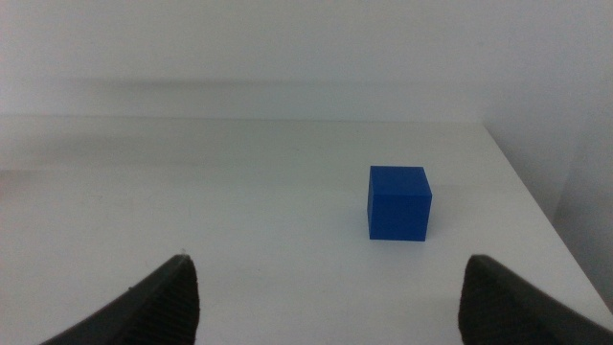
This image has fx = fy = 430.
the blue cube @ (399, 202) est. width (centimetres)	5.2
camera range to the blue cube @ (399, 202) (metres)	0.367
